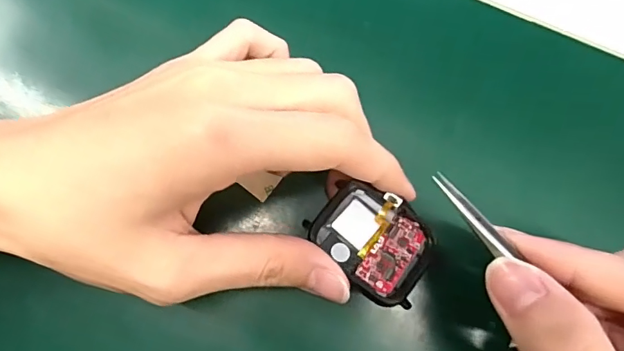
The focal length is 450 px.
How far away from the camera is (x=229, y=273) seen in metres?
0.159

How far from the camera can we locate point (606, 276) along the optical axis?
0.148 metres

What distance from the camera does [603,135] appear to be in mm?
247

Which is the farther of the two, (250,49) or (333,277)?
(250,49)

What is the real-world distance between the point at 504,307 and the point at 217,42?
0.147 m

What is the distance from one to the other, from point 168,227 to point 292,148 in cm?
5.1

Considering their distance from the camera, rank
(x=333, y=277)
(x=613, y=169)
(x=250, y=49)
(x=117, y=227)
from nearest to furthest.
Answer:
(x=117, y=227) < (x=333, y=277) < (x=250, y=49) < (x=613, y=169)

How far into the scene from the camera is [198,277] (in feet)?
0.509

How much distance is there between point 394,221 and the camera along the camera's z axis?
0.608 ft

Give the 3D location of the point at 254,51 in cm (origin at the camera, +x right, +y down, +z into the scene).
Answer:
(-2.6, -5.5, 19.5)

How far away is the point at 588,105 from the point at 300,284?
7.57 inches

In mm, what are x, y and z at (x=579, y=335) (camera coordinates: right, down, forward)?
(73, 44, 135)

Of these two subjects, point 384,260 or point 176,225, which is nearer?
point 176,225

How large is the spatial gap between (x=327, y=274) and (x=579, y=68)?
0.636ft

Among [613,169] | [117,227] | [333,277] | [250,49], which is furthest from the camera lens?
[613,169]

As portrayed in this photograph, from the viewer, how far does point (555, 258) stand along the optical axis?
156mm

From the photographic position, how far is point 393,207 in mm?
185

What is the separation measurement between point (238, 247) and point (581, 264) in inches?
4.34

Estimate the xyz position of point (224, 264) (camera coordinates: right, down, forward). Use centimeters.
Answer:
(-3.1, 3.1, 15.8)

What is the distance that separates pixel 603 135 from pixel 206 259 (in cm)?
21.3

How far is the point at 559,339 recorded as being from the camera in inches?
5.32

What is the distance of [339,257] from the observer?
176mm

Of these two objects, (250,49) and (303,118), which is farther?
(250,49)
